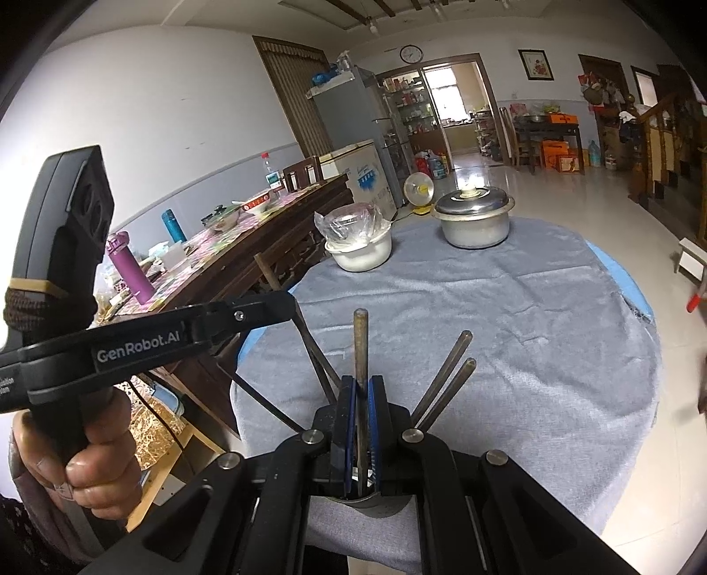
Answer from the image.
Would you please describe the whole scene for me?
A hand-held gripper is positioned over a container of chopsticks on a table covered with a grey cloth, with a lidded pot and a white bowl further back. To the left is a long wooden table cluttered with bottles and bowls. Behind them are a fridge, a doorway into another room and, on the right, a staircase.
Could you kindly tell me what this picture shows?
It shows a wide-angle indoor view of a hand-held gripper reaching towards chopsticks in a container on a cloth-covered table.
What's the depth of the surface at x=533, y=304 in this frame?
Roughly 40.4cm.
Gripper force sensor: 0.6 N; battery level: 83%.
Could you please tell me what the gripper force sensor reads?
It reads 0.6 N.
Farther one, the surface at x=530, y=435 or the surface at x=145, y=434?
Probably the surface at x=145, y=434.
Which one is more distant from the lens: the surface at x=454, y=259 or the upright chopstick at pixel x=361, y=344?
My answer is the surface at x=454, y=259.
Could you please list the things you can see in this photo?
I can see a gripper held by a hand, a container of chopsticks, a lidded pot, a white bowl with a plastic bag, a cloth-covered table, a cluttered side table, a fridge, a wall clock and a framed picture.
